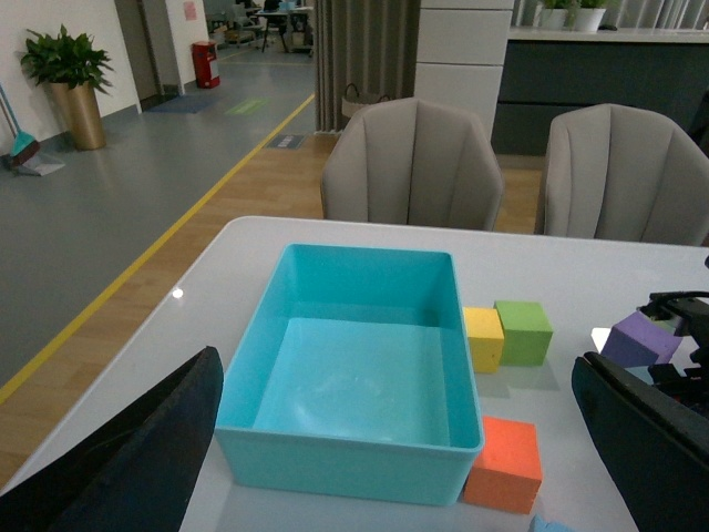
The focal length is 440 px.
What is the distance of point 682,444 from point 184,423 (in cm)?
8.6

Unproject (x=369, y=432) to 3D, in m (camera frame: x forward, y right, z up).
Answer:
(0.491, 0.017, -0.178)

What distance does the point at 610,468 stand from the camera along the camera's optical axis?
3.55 inches

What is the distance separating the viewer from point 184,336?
63.3 centimetres

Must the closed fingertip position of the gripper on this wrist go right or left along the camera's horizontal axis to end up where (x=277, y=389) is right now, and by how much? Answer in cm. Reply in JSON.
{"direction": "left", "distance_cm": 10.3}

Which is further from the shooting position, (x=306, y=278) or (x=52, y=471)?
(x=306, y=278)

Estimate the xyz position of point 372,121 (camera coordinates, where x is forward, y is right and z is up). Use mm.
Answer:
(1006, 43, 344)

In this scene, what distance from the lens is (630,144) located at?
99.0cm

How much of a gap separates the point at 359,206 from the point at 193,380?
3.316 feet

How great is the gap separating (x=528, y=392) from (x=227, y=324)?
0.42m

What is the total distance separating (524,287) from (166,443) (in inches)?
28.93

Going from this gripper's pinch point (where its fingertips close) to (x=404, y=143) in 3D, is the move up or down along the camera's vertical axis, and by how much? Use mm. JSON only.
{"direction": "up", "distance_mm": 319}

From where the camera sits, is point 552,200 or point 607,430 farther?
point 552,200

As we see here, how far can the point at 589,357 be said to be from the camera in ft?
0.32

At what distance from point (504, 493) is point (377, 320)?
302mm

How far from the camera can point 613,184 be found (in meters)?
1.01

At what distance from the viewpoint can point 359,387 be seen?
548 mm

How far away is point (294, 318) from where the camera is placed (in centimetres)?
66.1

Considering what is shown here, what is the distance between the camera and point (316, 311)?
0.67 meters

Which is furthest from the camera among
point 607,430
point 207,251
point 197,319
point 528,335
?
point 207,251

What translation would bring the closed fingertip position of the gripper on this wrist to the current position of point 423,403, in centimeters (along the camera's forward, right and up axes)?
(42.1, 7.4, -13.4)

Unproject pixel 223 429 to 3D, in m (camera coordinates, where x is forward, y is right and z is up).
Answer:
(0.377, -0.112, -0.134)

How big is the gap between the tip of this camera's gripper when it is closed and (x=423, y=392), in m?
0.46

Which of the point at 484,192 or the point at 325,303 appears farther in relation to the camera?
the point at 484,192

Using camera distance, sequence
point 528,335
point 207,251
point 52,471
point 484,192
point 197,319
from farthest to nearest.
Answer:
point 484,192 > point 207,251 > point 197,319 > point 528,335 > point 52,471

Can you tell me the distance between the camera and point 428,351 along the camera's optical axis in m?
0.60

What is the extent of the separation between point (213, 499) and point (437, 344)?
0.33 meters
